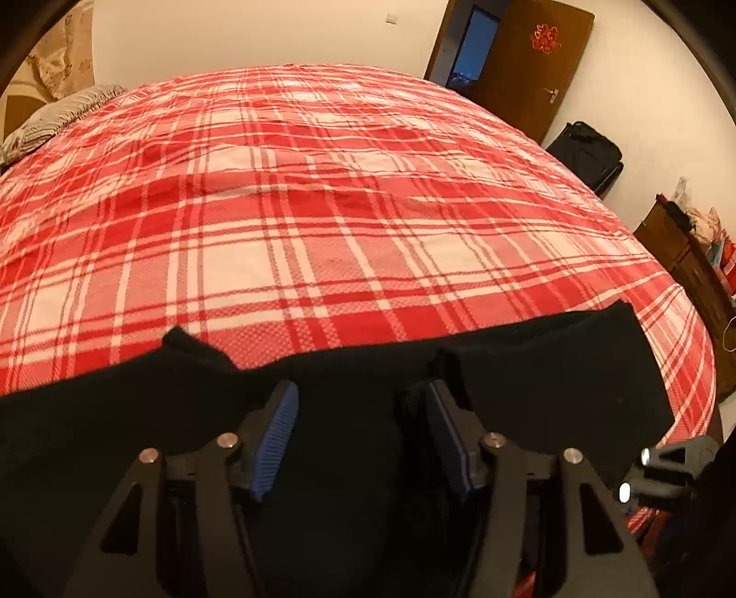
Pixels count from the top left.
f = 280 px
Looking at this photo, what's the depth of the surface at (516,423)? Reply in plain English. In this image, the depth of the surface at (516,423) is roughly 0.123 m.
Is it the case that the surface at (439,285) lies farther from the camera than the surface at (582,189)? no
So how far away from us is the surface at (242,221) in this picture? Reply in plain English. The surface at (242,221) is at a depth of 0.186 m.
please estimate depth for the surface at (460,492)
Reply in plain English. The estimated depth of the surface at (460,492) from the camera is 0.063 m.
How far does the camera sit from the surface at (520,286)? Reply in plain English. Measured from the camera, the surface at (520,286) is 0.211 m away.
How far away does the surface at (321,528) sit from the point where this was shot? Reply in plain English. From where the picture was taken, the surface at (321,528) is about 0.085 m away.
